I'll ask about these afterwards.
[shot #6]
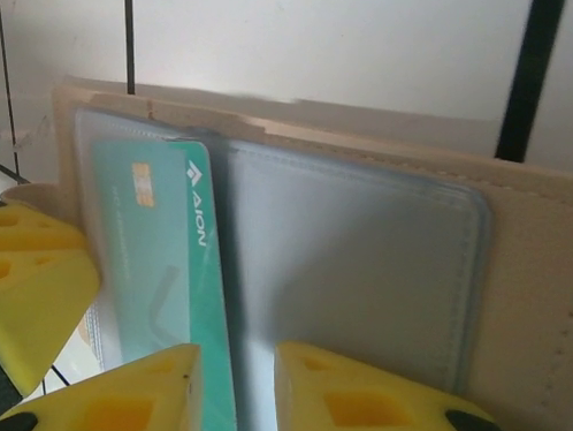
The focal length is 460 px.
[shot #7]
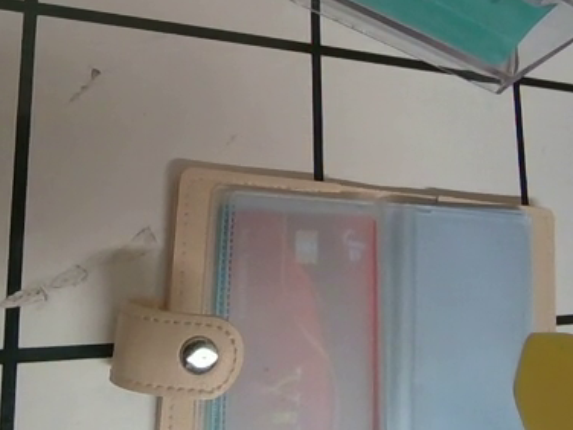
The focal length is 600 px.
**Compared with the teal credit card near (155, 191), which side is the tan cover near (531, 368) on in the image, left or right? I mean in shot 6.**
right

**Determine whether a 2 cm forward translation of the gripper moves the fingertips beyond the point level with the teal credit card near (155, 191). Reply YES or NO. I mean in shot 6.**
NO.

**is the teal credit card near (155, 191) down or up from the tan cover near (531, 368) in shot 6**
up

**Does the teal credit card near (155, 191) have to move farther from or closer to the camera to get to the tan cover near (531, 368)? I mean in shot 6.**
closer

